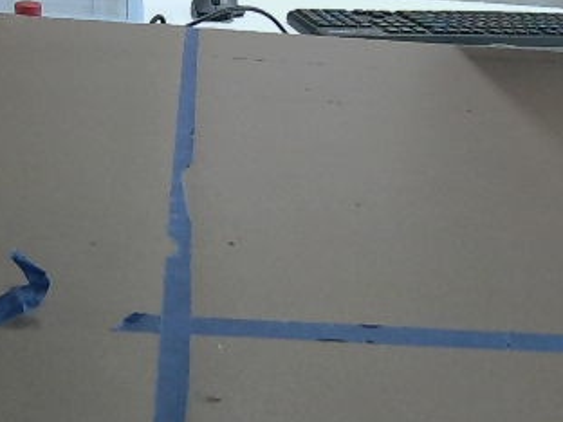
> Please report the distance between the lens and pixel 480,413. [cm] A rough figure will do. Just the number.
26
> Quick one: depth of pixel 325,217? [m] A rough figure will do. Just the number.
0.37
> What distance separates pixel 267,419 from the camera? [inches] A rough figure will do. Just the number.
10
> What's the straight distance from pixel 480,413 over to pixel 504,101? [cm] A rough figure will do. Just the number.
33
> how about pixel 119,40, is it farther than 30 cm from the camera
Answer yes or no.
yes
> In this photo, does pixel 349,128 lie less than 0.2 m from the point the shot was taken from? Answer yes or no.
no
